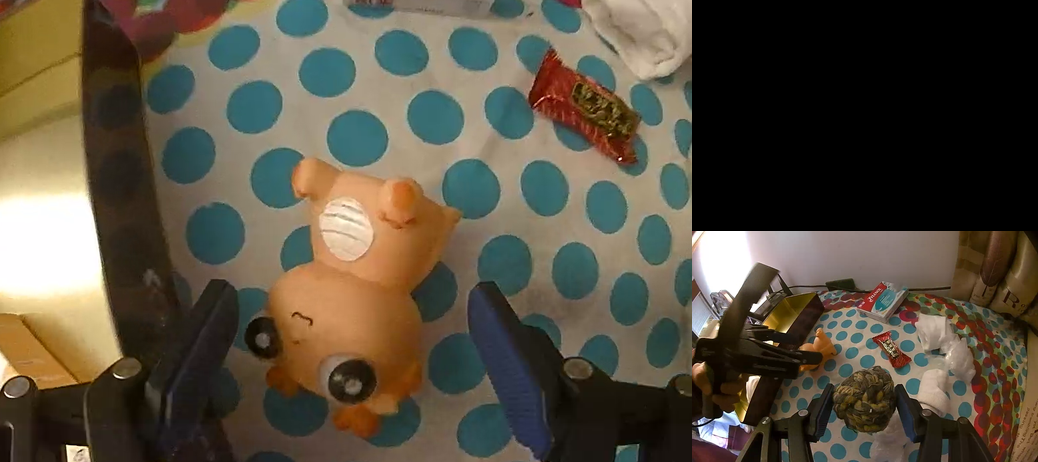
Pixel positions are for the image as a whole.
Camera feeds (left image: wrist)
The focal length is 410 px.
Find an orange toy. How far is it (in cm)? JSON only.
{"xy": [352, 301], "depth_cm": 10.5}
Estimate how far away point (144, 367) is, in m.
0.073
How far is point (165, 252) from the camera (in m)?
0.146
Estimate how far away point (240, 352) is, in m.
0.140
